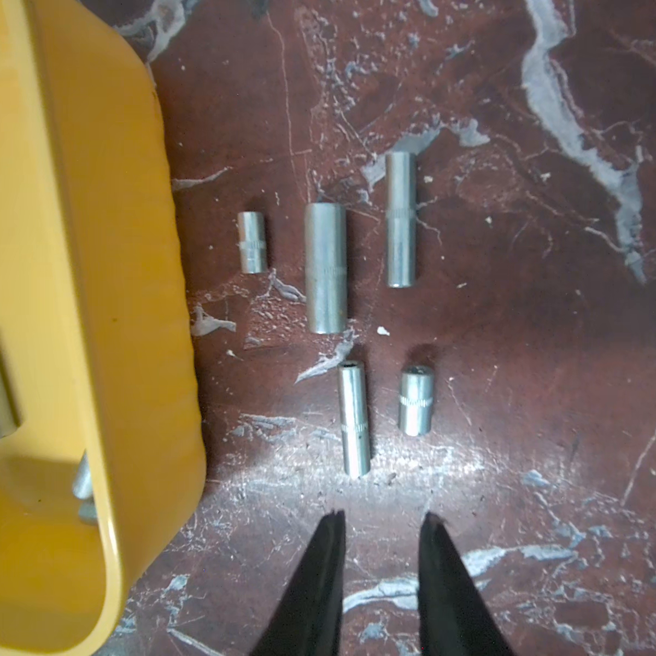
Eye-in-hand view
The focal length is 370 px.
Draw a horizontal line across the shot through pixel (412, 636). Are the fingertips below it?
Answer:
no
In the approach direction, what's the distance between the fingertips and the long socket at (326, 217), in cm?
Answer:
8.2 cm
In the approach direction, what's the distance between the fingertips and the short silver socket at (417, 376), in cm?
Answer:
6.1 cm
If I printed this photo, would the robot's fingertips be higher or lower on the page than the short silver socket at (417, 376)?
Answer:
lower
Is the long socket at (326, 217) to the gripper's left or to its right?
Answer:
left
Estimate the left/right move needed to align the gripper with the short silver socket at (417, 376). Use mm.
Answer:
right by 15 mm
